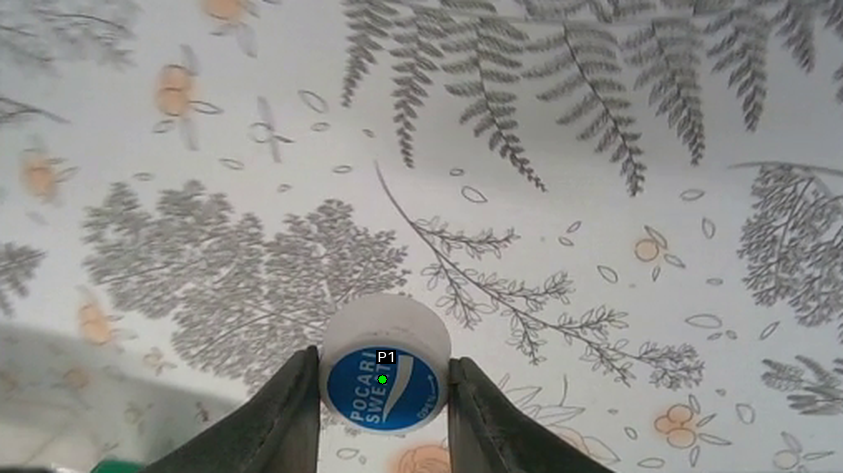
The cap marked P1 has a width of 0.027 m.
